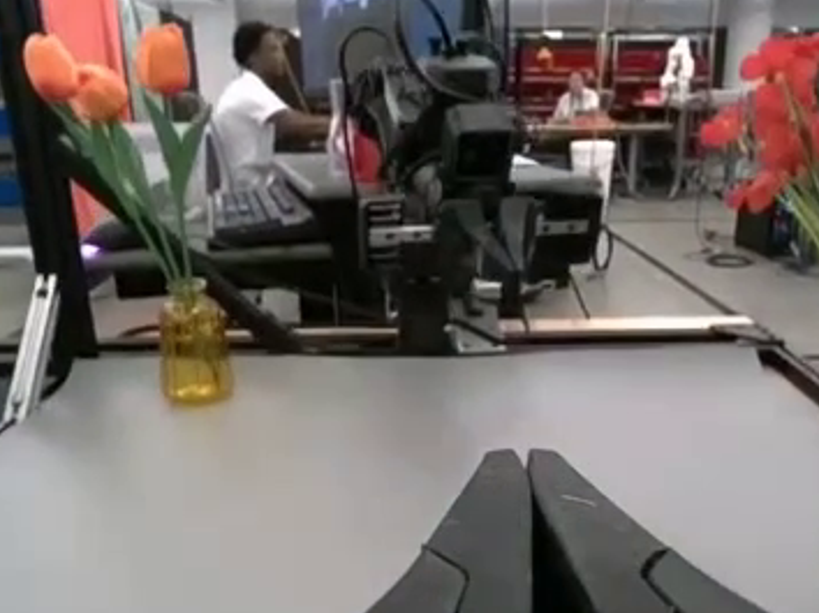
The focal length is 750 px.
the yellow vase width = 6.0 centimeters.
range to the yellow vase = 70.6 centimeters.
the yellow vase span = 11.9 centimeters.
